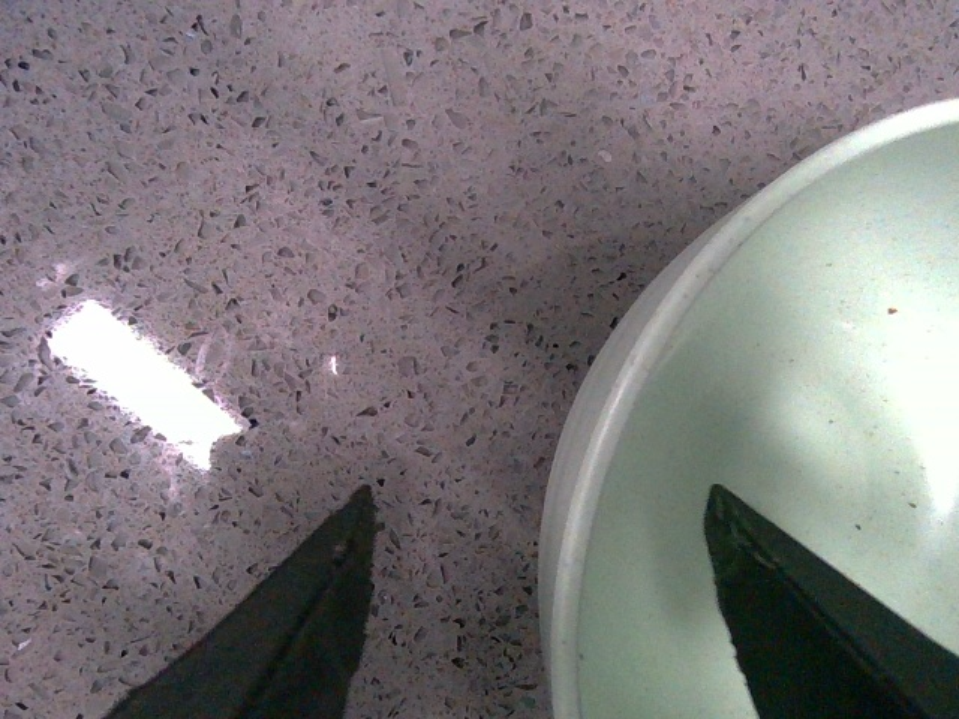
> In the image from the wrist camera, what shift lines the gripper up on the green bowl seen at (794, 390)? Report lengths in meters. Number only. Positive means left and down.
[-0.061, 0.000]
> Compute the distance along the gripper's forward axis from the finger tips to the green bowl seen at (794, 390). Report lengths in meters. Number only.
0.035
